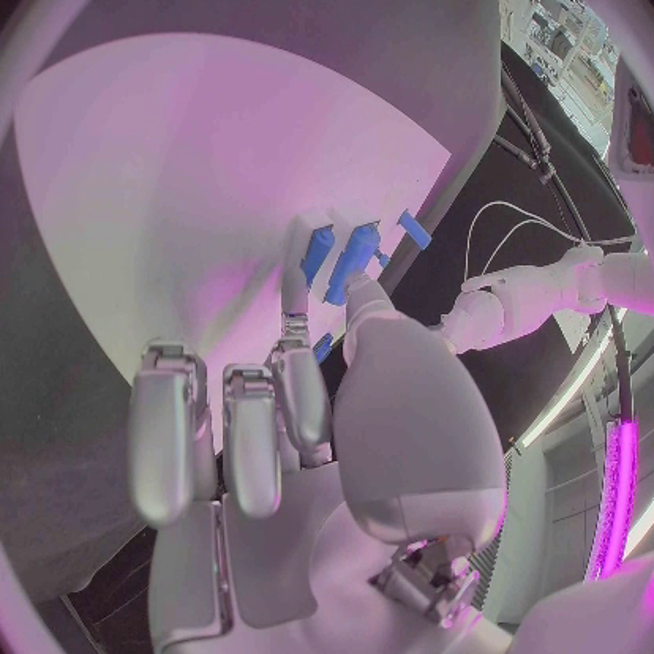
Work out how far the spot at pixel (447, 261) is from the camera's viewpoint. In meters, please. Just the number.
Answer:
0.675
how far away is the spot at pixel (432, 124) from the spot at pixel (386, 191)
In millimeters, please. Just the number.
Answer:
75
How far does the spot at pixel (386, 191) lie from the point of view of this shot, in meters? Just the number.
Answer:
0.178
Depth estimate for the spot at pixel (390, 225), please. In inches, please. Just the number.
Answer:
9.6
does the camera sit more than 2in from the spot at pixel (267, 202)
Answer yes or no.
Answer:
yes
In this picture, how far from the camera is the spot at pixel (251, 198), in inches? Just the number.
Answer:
3.3
